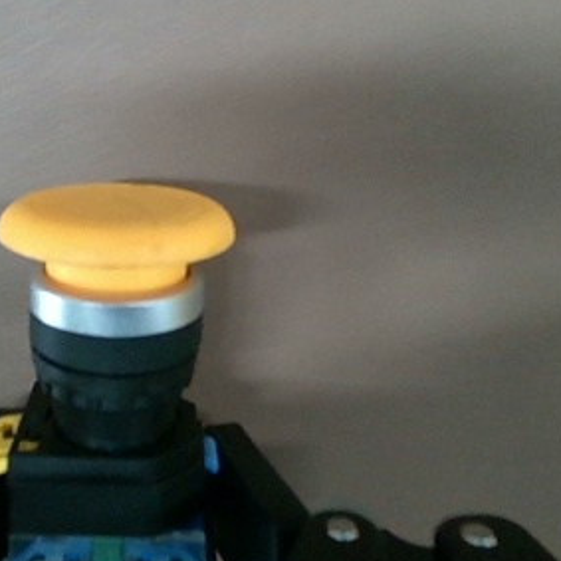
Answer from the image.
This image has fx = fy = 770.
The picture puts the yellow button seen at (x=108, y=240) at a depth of 4.8 inches.
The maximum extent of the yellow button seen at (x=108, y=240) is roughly 1.5 inches.
